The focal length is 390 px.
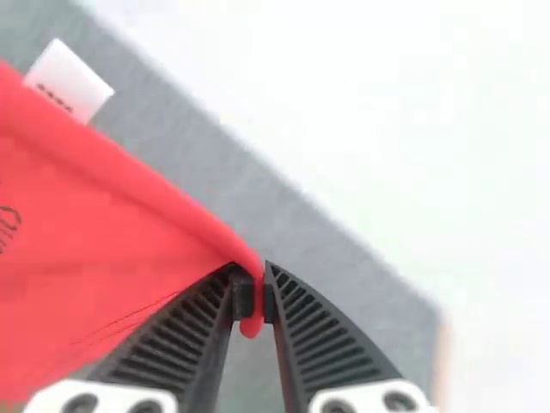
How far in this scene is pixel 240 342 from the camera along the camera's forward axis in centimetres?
41.7

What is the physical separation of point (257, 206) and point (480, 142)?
26.8cm

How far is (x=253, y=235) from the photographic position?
0.478 m

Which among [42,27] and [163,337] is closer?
[163,337]

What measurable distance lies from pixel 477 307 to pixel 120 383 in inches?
24.97

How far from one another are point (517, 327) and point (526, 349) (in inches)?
1.32

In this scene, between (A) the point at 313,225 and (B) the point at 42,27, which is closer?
(B) the point at 42,27

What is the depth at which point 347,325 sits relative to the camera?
9.9 centimetres

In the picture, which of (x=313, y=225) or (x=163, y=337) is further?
(x=313, y=225)

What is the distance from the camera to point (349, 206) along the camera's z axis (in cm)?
54.8

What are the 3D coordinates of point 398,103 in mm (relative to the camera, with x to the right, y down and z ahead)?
(125, -112, 423)

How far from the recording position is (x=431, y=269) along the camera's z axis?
1.911 feet

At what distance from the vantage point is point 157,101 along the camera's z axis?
0.467 m

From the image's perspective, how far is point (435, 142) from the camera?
440 millimetres

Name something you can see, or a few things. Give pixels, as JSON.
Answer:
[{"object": "red shirt", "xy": [95, 249]}]

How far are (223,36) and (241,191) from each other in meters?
0.180

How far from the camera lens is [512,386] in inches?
21.93

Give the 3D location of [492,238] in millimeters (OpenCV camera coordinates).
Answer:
(274, 41, 508)
